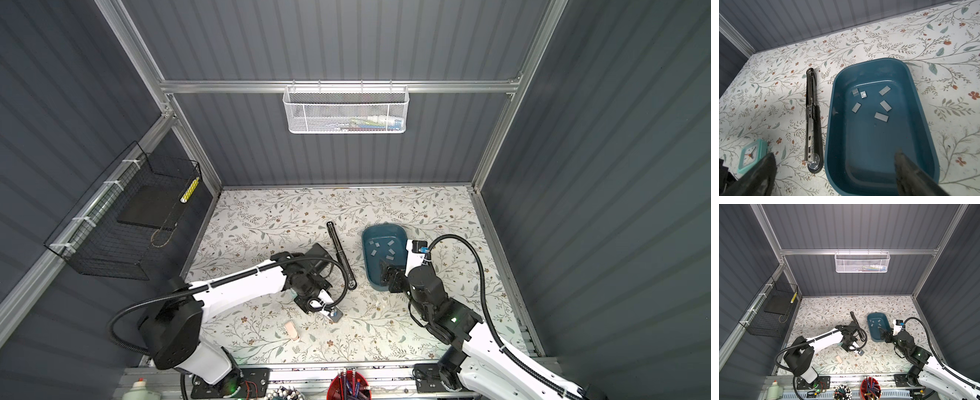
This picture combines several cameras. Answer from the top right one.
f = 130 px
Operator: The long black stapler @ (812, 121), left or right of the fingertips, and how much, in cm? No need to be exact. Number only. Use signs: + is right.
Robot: -5
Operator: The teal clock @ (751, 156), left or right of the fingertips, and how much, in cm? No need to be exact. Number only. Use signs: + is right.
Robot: -21
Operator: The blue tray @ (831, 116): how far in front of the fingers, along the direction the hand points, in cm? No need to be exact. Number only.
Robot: 15
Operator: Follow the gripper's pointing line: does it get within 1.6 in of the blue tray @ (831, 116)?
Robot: no
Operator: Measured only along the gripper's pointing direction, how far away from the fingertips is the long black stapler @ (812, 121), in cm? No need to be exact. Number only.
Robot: 19
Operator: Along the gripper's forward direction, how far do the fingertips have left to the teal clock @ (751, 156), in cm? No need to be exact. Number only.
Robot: 16
